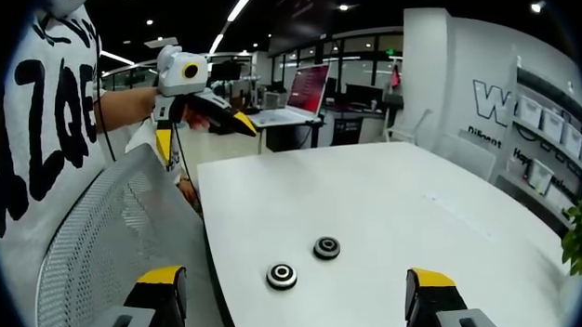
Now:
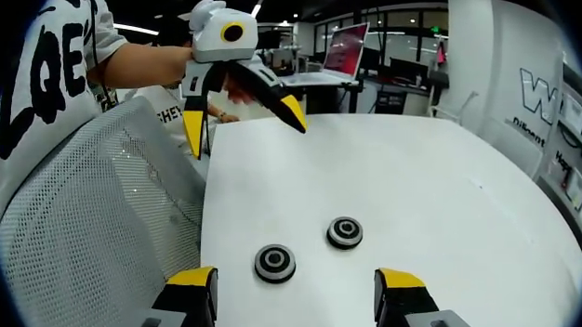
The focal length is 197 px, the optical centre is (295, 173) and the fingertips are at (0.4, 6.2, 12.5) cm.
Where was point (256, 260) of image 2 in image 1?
[267, 273]
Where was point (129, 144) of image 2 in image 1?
[145, 187]
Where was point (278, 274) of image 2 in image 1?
[286, 282]
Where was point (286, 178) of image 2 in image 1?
[270, 209]
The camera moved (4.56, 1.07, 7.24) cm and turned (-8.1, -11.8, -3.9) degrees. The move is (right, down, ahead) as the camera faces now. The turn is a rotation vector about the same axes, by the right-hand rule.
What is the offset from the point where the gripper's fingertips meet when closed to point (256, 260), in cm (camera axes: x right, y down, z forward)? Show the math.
Match in image 1: (267, 273)
Lens distortion: small
Without the rotation = (267, 273) rotated by (8.1, 11.8, 3.9) degrees = (303, 239)
Parallax in x = 303 - 256 = 47 px
Pixels from centre = 303 - 295 = 8 px
Depth = (focal length × move right - pixels from centre × move ahead) / parallax = (197 × 4.56 - 8 × 7.24) / 47 = (898.32 - 57.92) / 47 = 840.4 / 47 = 17.9 cm
Right of the camera ≈ -3.9 cm
Down from the camera ≈ 8.6 cm
From the fingertips = (right, down, depth) - fingertips = (-3.9, 8.6, 17.9) - (0.4, 6.2, 12.5) = (-4.3, 2.4, 5.4) cm
Between the fingers? no
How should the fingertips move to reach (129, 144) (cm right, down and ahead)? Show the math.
Match in image 1: (145, 187)
Lens distortion: too large to triangulate
Depth ≈ 18.0 cm
Right of the camera ≈ -20.9 cm
Down from the camera ≈ -3.7 cm
From the fingertips = (right, down, depth) - fingertips = (-20.9, -3.7, 18.0) - (0.4, 6.2, 12.5) = (-21.3, -9.9, 5.5) cm
Between the fingers? no
